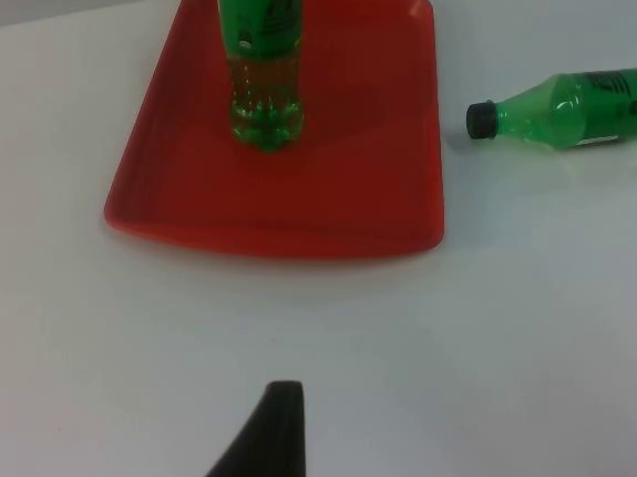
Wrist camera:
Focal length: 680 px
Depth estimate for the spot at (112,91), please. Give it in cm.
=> 62.0 centimeters
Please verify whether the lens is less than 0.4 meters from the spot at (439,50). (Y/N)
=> N
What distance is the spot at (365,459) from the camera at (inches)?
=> 15.8 inches
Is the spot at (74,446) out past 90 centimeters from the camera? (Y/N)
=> N
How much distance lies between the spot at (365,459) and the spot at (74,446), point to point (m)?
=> 0.171 meters
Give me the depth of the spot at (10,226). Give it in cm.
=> 51.3 centimeters
